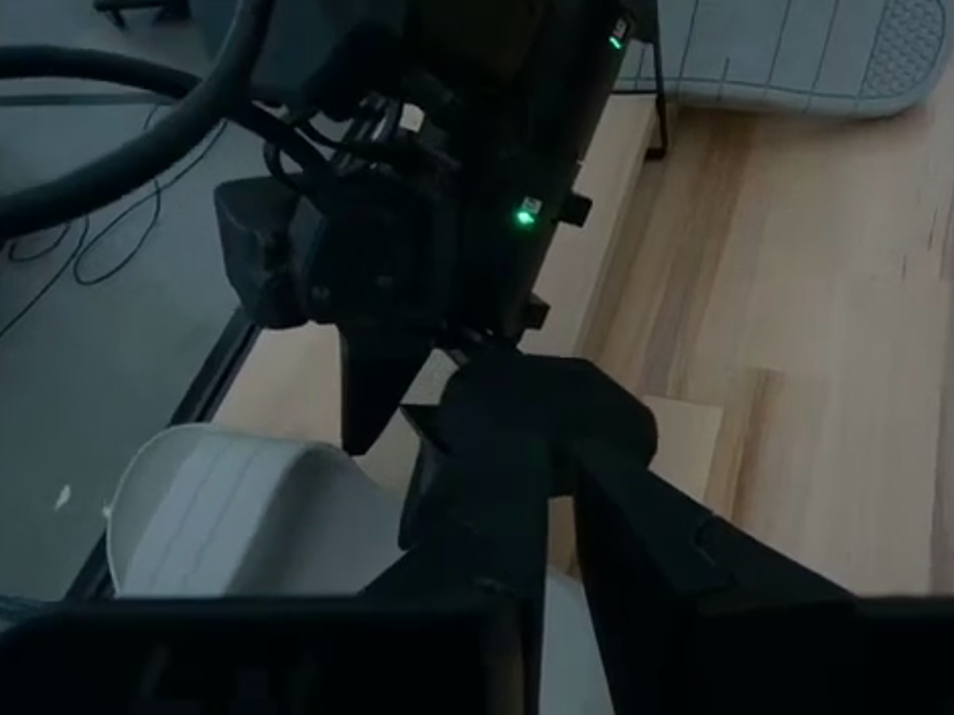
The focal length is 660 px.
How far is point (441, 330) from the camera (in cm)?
23.3
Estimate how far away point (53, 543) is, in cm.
146.5
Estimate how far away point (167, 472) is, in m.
0.310
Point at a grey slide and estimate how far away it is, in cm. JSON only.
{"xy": [794, 47], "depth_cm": 38.8}
